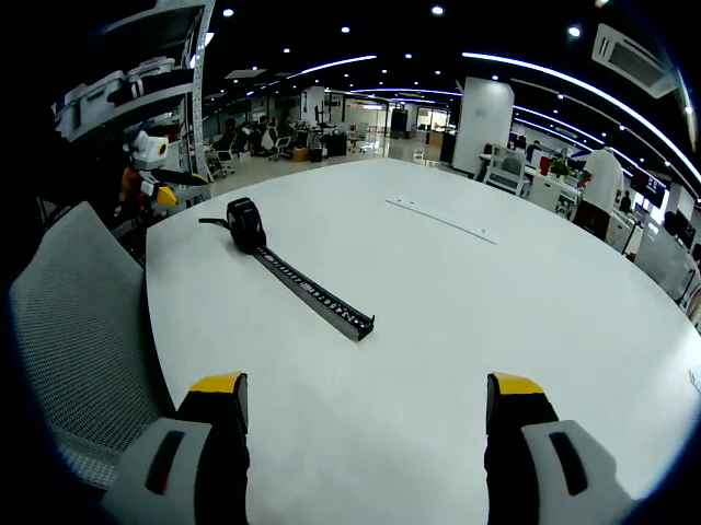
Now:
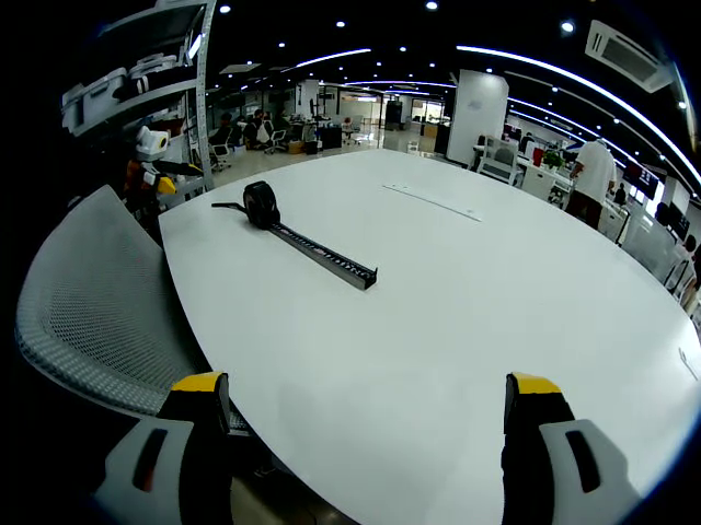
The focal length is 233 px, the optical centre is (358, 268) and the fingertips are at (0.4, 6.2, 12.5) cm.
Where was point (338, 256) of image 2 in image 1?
[328, 295]
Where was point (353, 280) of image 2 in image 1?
[345, 328]
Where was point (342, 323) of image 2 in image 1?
[329, 384]
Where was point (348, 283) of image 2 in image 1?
[339, 332]
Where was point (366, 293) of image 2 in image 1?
[359, 345]
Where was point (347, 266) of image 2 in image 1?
[338, 309]
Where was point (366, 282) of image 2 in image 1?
[360, 333]
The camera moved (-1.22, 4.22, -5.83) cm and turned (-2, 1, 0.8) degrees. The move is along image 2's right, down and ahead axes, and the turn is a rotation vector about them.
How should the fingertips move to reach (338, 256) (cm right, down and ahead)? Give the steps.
In image 1: (328, 295)
Lens distortion: small
With the camera's turn undone = (328, 295) rotated by (2, -1, -0.8) degrees = (324, 287)
Parallax in y = 287 - 256 = 31 px
Pixels from centre = 287 - 268 = 19 px
Depth = (focal length * move down - pixels from centre * move ahead) / parallax = (233 * 4.22 - 19 * (-5.83)) / 31 = (983.26 - (-110.77)) / 31 = 1094.03 / 31 = 35.3 cm
Right of the camera = (x - centre x) * depth / focal length = (338 - 358) * 35.3 / 233 = -3.0 cm
Down from the camera = (y - centre y) * depth / focal length = (256 - 268) * 35.3 / 233 = -1.8 cm
Offset = (right, down, depth) - fingertips = (-3.0, -1.8, 35.3) - (0.4, 6.2, 12.5) = (-3.4, -8.0, 22.8) cm
Would the fingertips close on that exact spot? no
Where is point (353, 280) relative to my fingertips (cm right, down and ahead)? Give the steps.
In image 1: (345, 328)
Lens distortion: small
With the camera's turn undone = (345, 328) rotated by (2, -1, -0.8) degrees = (342, 320)
Parallax in y = 320 - 280 = 40 px
Pixels from centre = 320 - 268 = 52 px
Depth = (focal length * move down - pixels from centre * move ahead) / parallax = (233 * 4.22 - 52 * (-5.83)) / 40 = (983.26 - (-303.16)) / 40 = 1286.42 / 40 = 32.2 cm
Right of the camera = (x - centre x) * depth / focal length = (353 - 358) * 32.2 / 233 = -0.7 cm
Down from the camera = (y - centre y) * depth / focal length = (280 - 268) * 32.2 / 233 = 1.7 cm
Offset = (right, down, depth) - fingertips = (-0.7, 1.7, 32.2) - (0.4, 6.2, 12.5) = (-1.1, -4.5, 19.7) cm
Would the fingertips close on that exact spot? no
